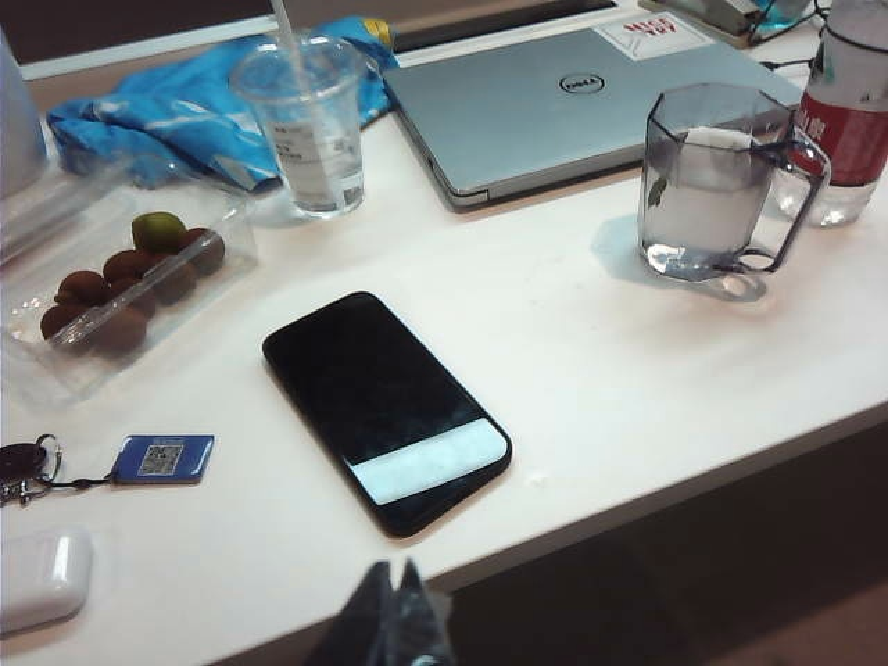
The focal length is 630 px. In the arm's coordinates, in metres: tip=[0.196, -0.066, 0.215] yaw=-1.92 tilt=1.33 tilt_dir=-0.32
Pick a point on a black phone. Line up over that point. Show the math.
Black phone: pixel (408, 436)
Going straight down, the gripper lands: below the picture
Offset right in the picture ≈ -0.036 m
Offset up in the picture ≈ 0.169 m
Picture right, in the arm's axes = (cos(yaw), sin(yaw)) = (cos(-1.92), sin(-1.92)) = (-0.342, -0.940)
Picture up, in the arm's axes = (-sin(yaw), cos(yaw)) = (0.940, -0.342)
Move = offset right × picture right + offset up × picture up = -0.036 × (-0.342, -0.940) + 0.169 × (0.940, -0.342) = (0.171, -0.024) m
Target = tip + move = (0.196, -0.066) + (0.171, -0.024) = (0.367, -0.090) m
Length of the move = √(0.171² + (-0.024)²) = 0.173 m
Lined up before moving (within 0.02 m)? 0.173 ≥ 0.02, so no
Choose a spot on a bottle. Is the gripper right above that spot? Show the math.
Bottle: pixel (842, 110)
Going straight down, the gripper lands: below the picture
Offset right in the picture ≈ 0.237 m
Offset up in the picture ≈ 0.346 m
Picture right, in the arm's axes = (cos(yaw), sin(yaw)) = (cos(-1.92), sin(-1.92)) = (-0.342, -0.940)
Picture up, in the arm's axes = (-sin(yaw), cos(yaw)) = (0.940, -0.342)
Move = offset right × picture right + offset up × picture up = 0.237 × (-0.342, -0.940) + 0.346 × (0.940, -0.342) = (0.244, -0.341) m
Target = tip + move = (0.196, -0.066) + (0.244, -0.341) = (0.440, -0.407) m
Length of the move = √(0.244² + (-0.341)²) = 0.419 m
Lined up (within 0.02 m)? 0.419 ≥ 0.02, so no
